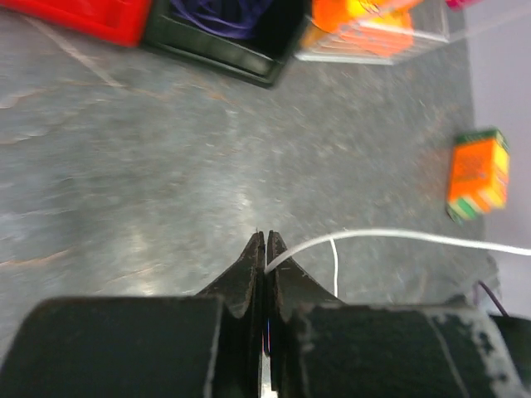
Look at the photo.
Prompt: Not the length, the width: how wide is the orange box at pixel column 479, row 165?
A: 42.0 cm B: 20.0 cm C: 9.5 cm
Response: C

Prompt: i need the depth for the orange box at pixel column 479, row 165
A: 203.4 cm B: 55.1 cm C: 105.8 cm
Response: B

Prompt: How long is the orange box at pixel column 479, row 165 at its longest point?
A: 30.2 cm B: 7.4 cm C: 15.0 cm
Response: C

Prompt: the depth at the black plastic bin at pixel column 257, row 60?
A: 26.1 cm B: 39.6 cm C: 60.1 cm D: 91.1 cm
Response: A

